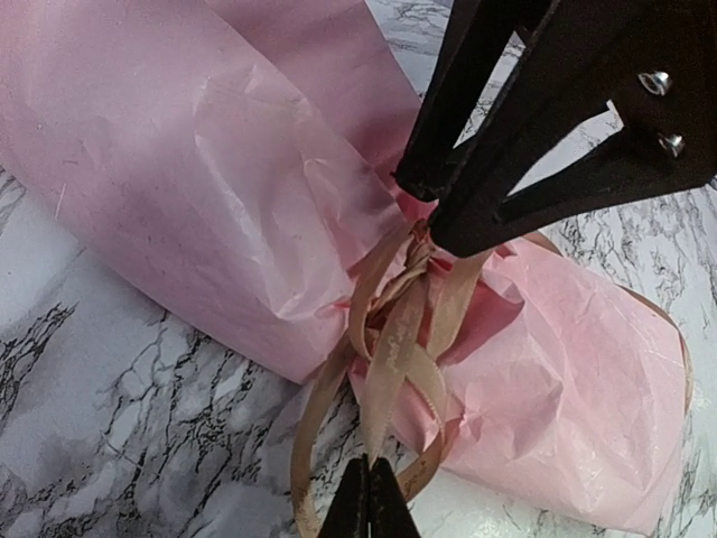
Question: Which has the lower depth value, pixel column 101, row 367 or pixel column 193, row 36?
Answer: pixel column 193, row 36

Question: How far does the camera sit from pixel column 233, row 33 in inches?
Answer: around 3.6 in

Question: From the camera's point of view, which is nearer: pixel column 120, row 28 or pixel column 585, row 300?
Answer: pixel column 120, row 28

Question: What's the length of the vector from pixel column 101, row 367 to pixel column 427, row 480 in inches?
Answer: around 5.2 in

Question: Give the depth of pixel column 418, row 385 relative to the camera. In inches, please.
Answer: around 4.0 in

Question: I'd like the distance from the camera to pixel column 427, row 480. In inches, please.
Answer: around 3.9 in

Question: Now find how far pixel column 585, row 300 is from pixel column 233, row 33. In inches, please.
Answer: around 6.4 in

